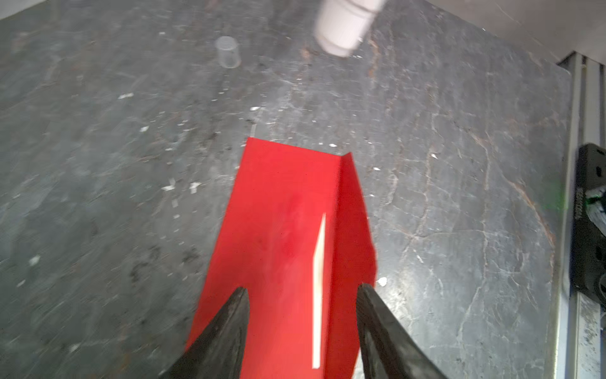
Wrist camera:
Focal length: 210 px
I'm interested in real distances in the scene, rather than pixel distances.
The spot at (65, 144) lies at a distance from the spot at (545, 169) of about 559 mm.
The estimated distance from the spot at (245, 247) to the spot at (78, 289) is 134 mm.
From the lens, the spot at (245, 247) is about 197 mm away.
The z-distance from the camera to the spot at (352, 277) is 170 mm.
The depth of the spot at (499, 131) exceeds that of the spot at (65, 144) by 71 mm.
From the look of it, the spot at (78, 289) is 172 mm from the camera.
